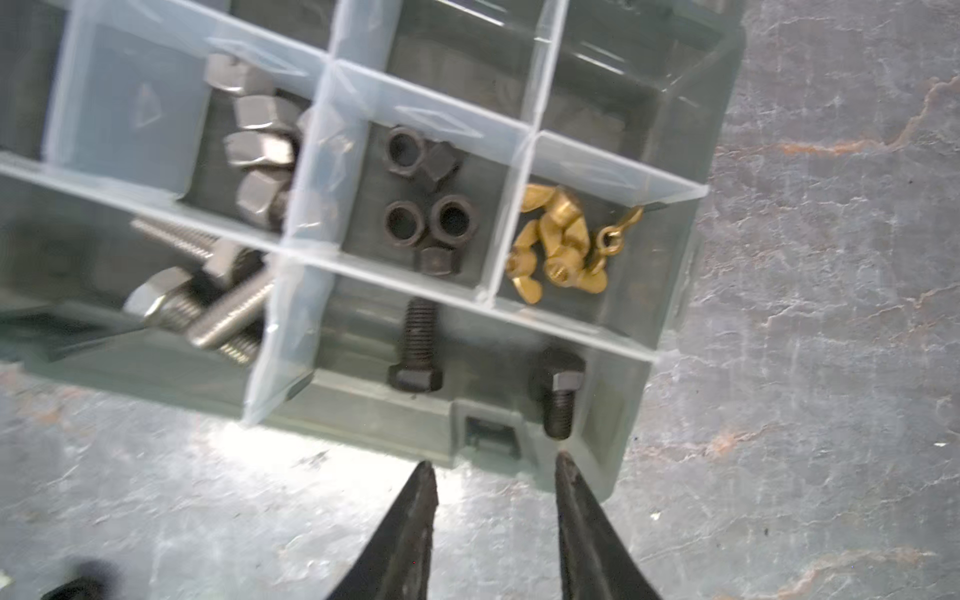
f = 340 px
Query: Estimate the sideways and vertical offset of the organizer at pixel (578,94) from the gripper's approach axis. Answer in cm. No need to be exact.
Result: Right: 4 cm and up: 9 cm.
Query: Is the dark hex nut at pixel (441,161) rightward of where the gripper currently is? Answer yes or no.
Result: No.
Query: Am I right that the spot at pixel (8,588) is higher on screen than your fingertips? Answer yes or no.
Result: No.
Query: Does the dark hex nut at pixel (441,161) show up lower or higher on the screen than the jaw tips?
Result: Higher.
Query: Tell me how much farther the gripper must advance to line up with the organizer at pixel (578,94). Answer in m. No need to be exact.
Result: About 0.14 m.
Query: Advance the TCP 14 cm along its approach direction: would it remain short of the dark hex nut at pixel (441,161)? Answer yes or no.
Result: No.
